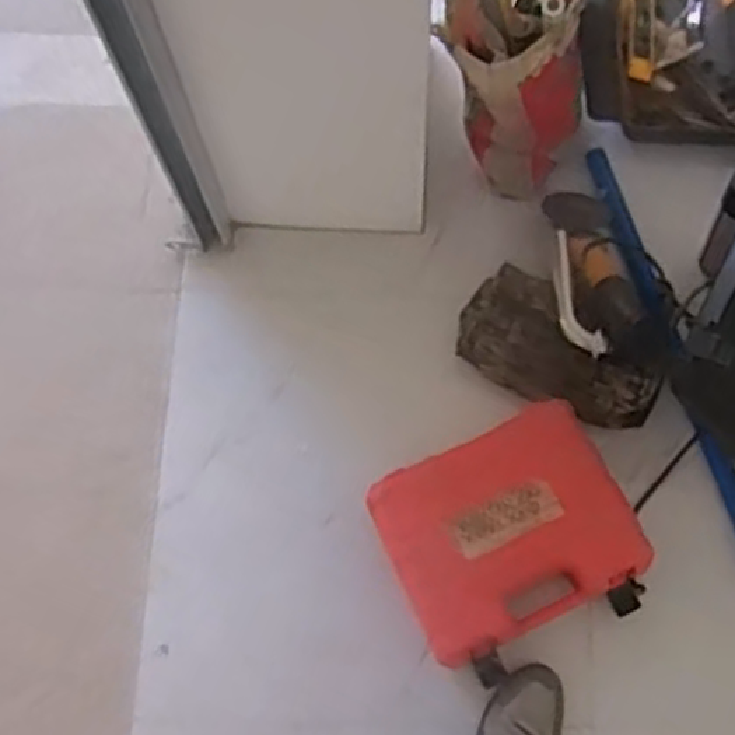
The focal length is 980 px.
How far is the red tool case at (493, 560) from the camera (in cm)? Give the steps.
Edges: (407, 605), (627, 497)
True span ~ 31.2 cm
Span in pixels = sqrt((627 - 407)**2 + (605 - 497)**2) = 245 px
Distance from the camera = focal length * true span / span in pixels = 980 * 31.2 / 245 = 124.8 cm
